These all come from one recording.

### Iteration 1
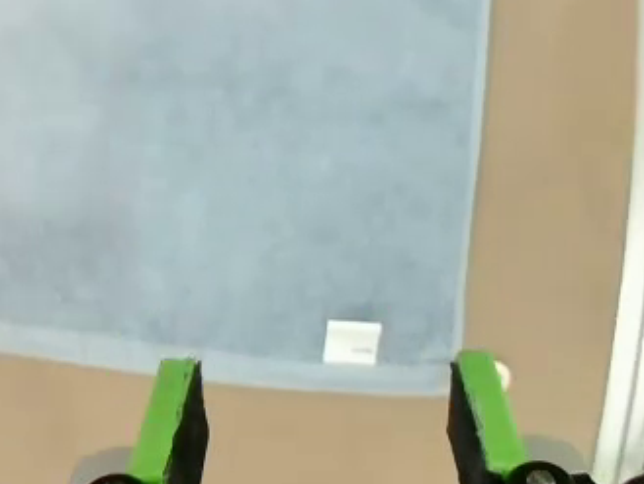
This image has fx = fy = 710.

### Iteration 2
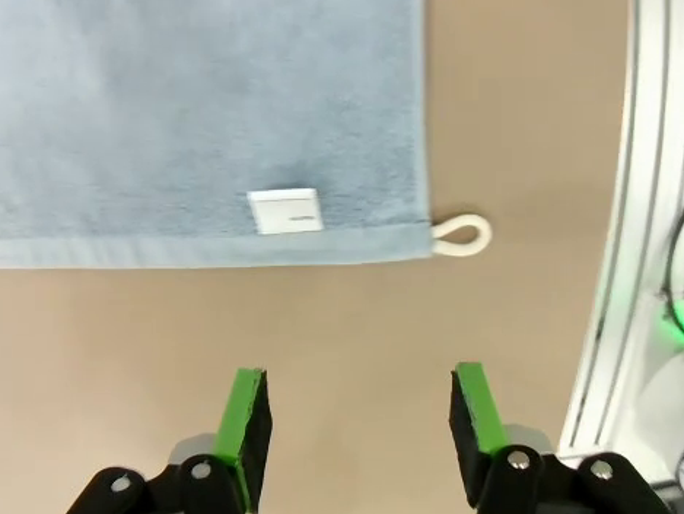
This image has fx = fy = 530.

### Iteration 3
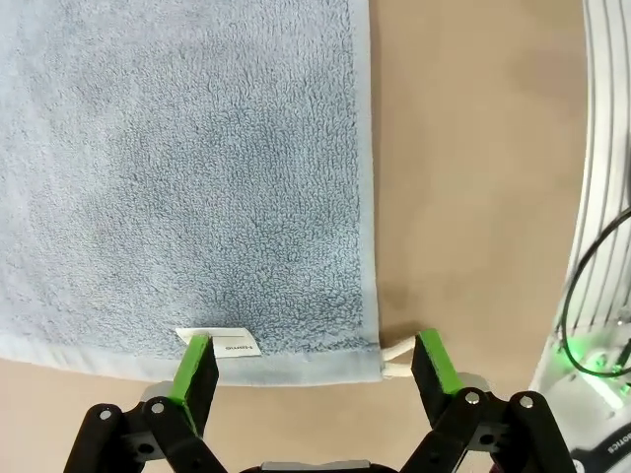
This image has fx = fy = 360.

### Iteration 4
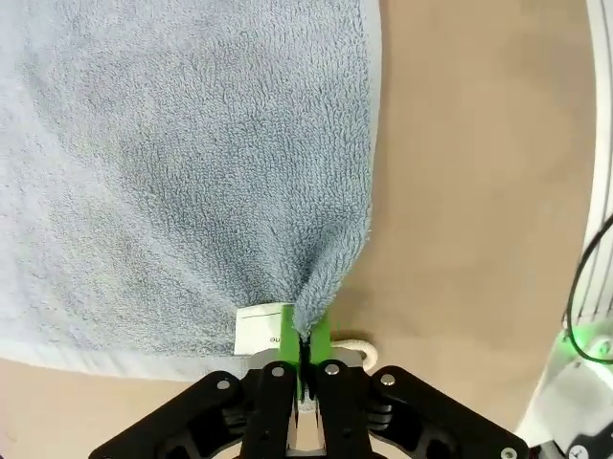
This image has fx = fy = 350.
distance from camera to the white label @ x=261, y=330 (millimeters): 156
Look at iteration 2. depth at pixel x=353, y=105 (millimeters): 248
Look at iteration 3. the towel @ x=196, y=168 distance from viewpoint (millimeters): 134
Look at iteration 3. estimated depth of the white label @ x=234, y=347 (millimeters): 163
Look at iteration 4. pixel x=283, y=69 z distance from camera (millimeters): 119
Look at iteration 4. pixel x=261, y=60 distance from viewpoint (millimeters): 118
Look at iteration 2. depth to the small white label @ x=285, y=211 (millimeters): 269
